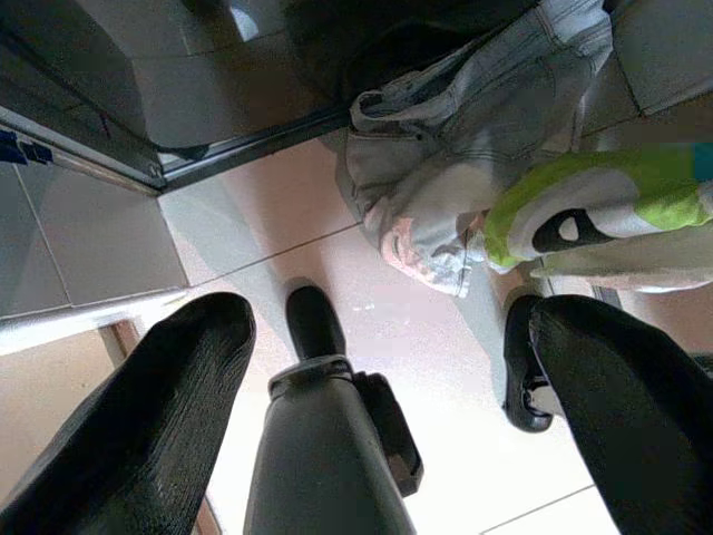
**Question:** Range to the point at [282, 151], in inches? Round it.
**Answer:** about 24 inches

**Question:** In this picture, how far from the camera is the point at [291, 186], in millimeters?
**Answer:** about 611 millimeters

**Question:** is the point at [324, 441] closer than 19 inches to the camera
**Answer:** yes

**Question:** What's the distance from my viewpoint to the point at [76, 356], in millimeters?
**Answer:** about 475 millimeters

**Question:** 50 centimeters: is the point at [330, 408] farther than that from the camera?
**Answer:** no

